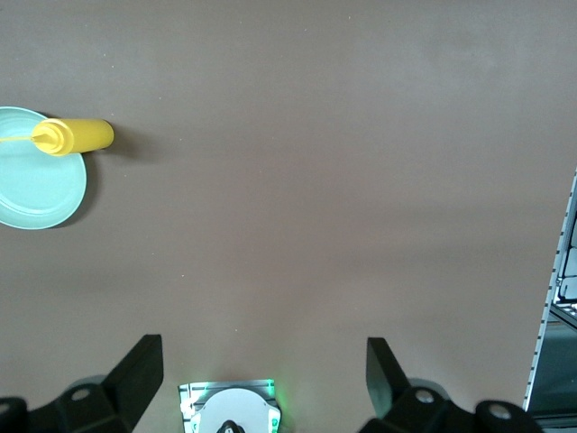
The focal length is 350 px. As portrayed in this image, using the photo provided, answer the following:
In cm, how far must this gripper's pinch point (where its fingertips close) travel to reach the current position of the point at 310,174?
47.4

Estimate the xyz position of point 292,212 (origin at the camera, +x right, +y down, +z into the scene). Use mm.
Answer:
(3, -10, 632)

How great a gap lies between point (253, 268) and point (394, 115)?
37.2cm

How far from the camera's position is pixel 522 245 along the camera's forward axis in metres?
0.682

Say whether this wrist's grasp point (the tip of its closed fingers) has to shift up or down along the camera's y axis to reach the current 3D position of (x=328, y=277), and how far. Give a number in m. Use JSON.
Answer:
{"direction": "down", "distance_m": 0.054}

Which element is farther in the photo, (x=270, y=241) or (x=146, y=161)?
(x=270, y=241)

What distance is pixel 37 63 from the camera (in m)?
0.540

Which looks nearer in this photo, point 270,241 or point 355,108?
point 355,108

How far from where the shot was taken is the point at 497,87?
59.7cm

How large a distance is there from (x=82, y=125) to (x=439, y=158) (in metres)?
0.574

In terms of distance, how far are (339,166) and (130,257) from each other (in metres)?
0.413

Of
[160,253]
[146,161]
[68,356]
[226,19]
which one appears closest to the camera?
[226,19]

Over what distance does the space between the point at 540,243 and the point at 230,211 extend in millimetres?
608

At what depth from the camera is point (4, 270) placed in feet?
2.055

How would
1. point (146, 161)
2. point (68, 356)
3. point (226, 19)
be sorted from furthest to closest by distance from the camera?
point (68, 356) → point (146, 161) → point (226, 19)

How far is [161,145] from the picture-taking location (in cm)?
58.4

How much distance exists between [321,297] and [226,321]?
0.628 ft

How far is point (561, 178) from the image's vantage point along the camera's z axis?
0.650 meters

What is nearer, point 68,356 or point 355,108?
point 355,108

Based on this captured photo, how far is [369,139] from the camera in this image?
1.989 ft

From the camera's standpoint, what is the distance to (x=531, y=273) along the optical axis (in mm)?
701

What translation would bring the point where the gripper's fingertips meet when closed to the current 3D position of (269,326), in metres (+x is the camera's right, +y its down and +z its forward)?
(-0.032, 0.155, 0.528)

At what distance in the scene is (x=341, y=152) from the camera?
1.998ft

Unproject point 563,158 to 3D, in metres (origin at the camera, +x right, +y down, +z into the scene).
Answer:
(0.504, -0.111, 0.640)

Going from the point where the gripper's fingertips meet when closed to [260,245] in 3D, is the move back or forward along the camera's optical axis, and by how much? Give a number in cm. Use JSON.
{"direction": "forward", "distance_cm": 48.1}

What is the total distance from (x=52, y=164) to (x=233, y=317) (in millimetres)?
413

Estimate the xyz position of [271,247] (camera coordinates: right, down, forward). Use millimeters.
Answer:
(-35, 55, 647)
